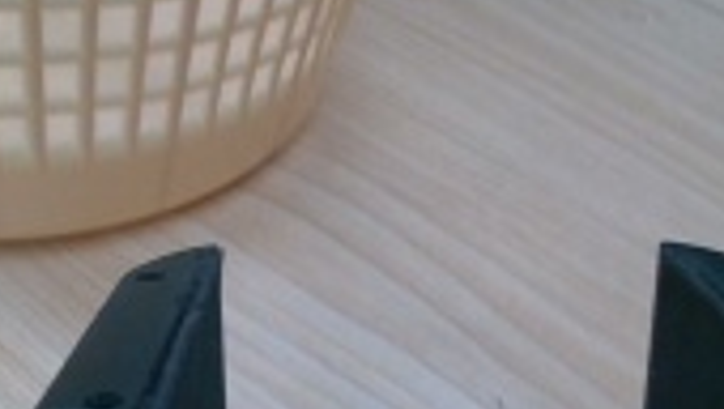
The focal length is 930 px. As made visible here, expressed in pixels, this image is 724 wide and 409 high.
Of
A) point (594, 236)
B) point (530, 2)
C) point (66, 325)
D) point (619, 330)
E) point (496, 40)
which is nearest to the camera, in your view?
point (66, 325)

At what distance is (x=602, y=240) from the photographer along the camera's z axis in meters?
0.250

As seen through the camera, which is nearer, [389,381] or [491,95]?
[389,381]

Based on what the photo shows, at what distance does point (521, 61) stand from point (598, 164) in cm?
5.1

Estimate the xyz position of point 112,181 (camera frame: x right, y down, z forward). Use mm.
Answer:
(-54, -5, 201)

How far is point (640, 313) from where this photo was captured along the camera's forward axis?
0.764 ft

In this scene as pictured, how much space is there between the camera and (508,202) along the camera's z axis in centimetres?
25.5

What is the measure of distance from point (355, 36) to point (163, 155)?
0.114 m

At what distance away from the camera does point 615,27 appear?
1.115 ft

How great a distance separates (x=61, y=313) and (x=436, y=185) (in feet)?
0.346

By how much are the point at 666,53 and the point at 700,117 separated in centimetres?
3.7

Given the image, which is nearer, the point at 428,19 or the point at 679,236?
the point at 679,236

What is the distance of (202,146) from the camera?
0.211 m

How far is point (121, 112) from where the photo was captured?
7.45 inches

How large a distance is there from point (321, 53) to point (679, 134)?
0.129 meters

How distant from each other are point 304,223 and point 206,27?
0.063 meters

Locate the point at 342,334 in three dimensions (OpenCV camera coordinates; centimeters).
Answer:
(-0.4, 2.9, 20.8)

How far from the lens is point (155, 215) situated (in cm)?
22.4

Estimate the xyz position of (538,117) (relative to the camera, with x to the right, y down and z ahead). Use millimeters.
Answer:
(55, -27, 287)

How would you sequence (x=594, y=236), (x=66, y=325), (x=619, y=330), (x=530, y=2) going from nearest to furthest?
1. (x=66, y=325)
2. (x=619, y=330)
3. (x=594, y=236)
4. (x=530, y=2)

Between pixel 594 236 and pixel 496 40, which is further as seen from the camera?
pixel 496 40

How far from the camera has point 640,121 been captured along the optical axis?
0.975 feet

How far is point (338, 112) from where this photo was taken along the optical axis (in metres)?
0.268
